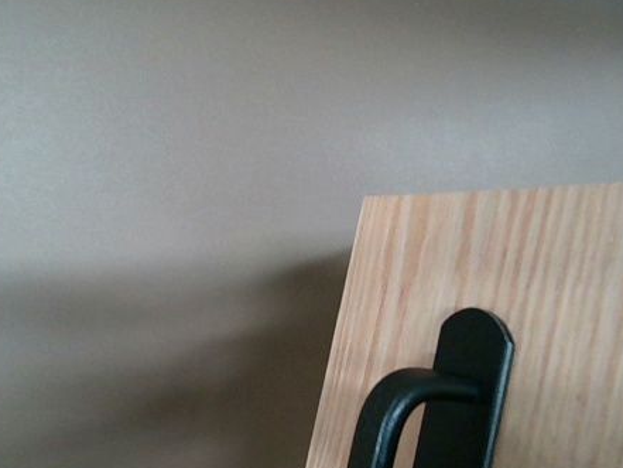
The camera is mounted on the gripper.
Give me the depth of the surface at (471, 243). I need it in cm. 19.8 centimetres.
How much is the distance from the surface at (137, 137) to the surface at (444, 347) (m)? 0.262 metres.
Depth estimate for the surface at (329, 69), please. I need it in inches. 17.1 inches.
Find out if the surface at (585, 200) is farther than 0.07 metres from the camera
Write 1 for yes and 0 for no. 1
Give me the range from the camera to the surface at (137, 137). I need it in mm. 367 millimetres.
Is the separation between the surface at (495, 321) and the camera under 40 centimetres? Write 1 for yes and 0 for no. 1
